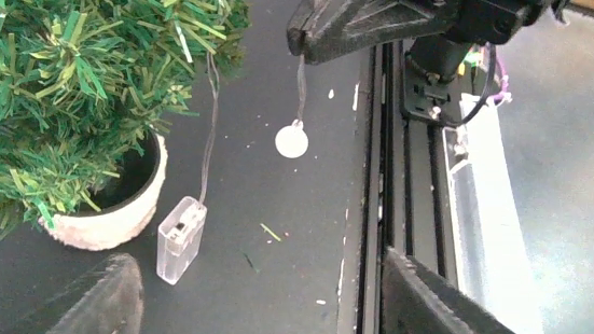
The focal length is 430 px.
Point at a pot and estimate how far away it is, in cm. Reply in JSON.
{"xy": [129, 202], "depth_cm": 28.1}
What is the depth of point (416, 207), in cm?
40.8
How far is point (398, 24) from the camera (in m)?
0.165
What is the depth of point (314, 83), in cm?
49.8
